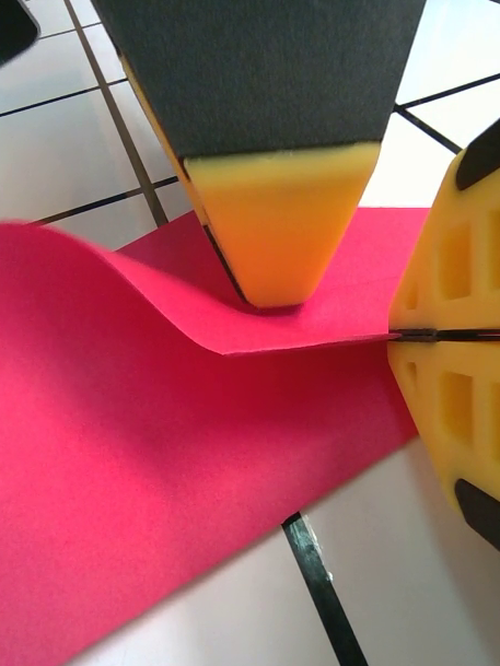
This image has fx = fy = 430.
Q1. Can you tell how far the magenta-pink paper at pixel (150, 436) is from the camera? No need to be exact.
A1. 9 centimetres

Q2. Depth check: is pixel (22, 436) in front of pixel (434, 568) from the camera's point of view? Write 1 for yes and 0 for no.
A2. 0

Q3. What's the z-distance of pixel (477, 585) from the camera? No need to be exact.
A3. 7 centimetres

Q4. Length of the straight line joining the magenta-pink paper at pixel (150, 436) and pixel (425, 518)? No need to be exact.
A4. 6 centimetres

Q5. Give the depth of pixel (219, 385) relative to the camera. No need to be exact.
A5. 9 centimetres

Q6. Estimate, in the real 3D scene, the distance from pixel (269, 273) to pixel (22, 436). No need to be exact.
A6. 6 centimetres

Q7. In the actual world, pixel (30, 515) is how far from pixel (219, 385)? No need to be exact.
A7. 4 centimetres

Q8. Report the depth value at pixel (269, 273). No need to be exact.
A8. 9 centimetres

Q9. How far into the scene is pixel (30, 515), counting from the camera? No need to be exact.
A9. 8 centimetres

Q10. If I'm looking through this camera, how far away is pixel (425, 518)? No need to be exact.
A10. 8 centimetres

